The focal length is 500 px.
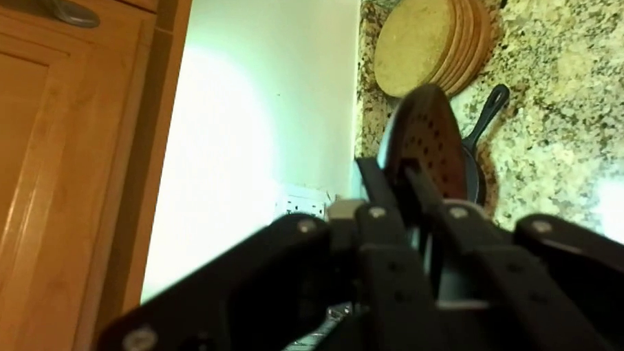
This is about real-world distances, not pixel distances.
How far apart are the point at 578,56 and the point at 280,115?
408mm

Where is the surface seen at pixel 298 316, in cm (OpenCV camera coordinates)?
(-0.3, 3.3, 12.0)

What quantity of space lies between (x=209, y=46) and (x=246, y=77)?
0.231 ft

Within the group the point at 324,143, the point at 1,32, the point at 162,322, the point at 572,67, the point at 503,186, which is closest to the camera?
the point at 162,322

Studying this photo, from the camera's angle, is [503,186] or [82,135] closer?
[82,135]

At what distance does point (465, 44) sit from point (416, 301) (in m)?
0.71

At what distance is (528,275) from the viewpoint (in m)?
0.10

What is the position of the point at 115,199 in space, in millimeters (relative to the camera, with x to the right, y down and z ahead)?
(-120, 15, 307)

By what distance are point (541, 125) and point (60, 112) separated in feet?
1.87

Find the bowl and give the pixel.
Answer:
[437,134]

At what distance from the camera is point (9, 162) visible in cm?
28.1

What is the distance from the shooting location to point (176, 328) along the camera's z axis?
87 millimetres

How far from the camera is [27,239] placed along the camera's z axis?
0.28 metres

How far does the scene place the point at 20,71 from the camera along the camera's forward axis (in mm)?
293

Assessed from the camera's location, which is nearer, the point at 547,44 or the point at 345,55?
the point at 547,44

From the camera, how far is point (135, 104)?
325 mm

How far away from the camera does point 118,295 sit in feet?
1.01

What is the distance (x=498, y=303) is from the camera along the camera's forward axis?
0.09 metres
